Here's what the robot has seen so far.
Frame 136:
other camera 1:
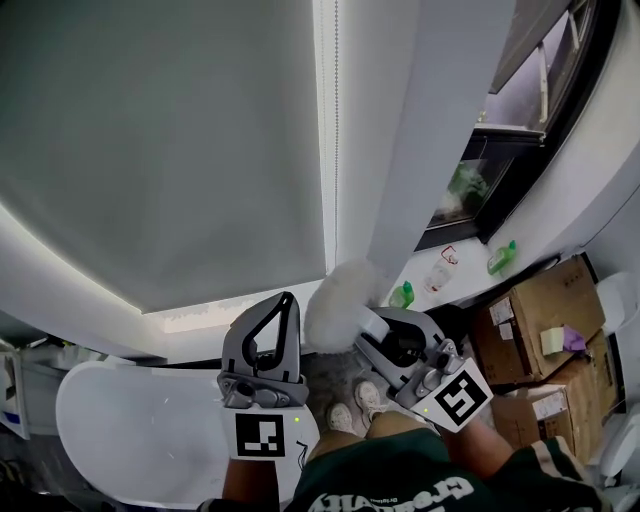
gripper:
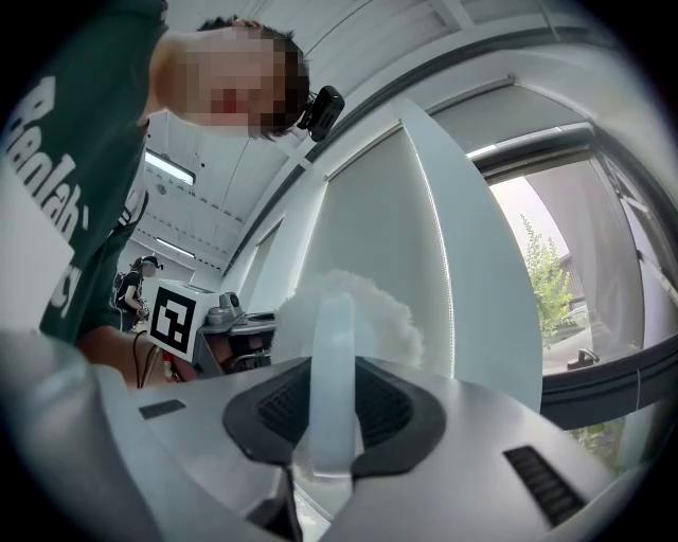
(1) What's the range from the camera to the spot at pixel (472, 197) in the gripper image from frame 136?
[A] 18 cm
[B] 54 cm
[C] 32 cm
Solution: A
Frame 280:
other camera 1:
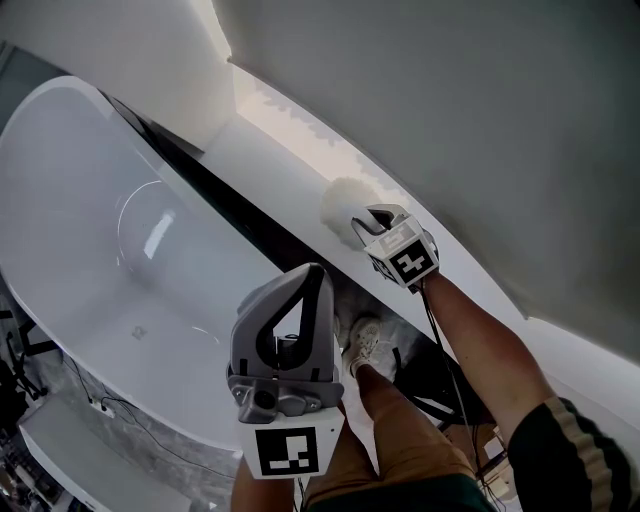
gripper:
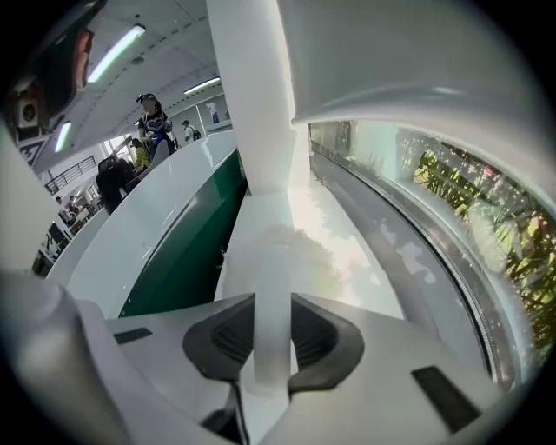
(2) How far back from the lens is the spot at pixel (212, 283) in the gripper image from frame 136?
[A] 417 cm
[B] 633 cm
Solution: A
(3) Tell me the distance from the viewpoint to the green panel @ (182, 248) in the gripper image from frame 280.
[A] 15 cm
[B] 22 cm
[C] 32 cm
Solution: B
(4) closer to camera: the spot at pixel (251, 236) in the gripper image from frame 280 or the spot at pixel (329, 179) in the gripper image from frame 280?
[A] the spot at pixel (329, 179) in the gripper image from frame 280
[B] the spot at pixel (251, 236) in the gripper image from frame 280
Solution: B
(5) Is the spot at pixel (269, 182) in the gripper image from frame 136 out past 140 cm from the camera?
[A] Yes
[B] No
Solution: A
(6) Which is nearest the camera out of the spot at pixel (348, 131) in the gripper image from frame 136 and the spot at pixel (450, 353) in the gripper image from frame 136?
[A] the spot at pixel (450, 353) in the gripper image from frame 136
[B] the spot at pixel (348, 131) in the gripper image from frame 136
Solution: A
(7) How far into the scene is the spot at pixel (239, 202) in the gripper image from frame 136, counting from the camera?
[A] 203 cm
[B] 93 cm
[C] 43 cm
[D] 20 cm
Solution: A
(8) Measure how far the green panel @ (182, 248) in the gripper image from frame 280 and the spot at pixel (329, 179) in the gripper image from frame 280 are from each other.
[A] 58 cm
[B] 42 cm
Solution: B
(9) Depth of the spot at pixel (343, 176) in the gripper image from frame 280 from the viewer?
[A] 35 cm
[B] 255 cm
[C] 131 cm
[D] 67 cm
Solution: A
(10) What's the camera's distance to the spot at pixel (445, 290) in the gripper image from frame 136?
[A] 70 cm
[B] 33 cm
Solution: B
